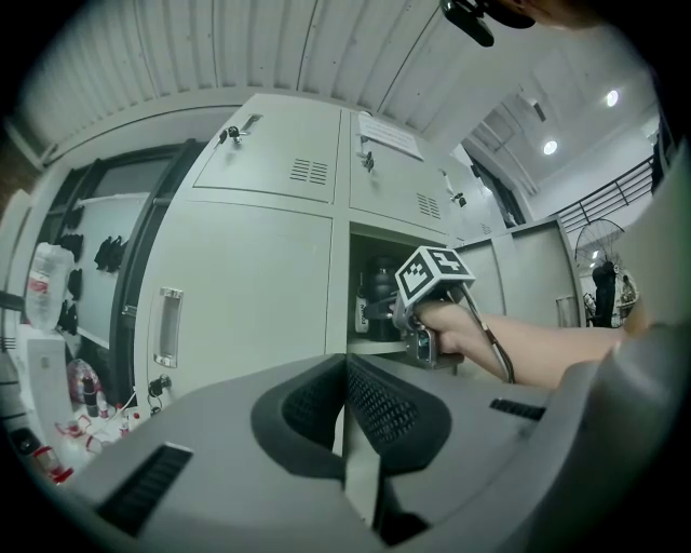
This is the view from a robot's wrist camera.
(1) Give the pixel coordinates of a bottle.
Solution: (x=380, y=291)
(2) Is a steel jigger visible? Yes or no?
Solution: no
